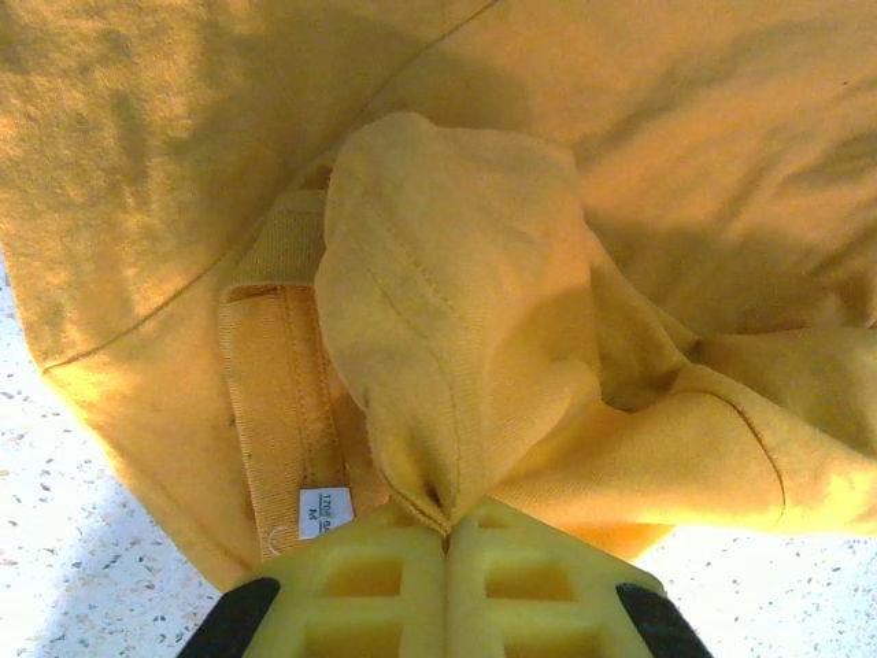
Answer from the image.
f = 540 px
How far must the arm move sideways so the gripper is aligned with the size tag in centimetres? Roughly is fine.
=> 4 left
How far must the jaws travel forward to reach the level of the size tag in centimetres? Roughly is fine. Number only.
=> 5
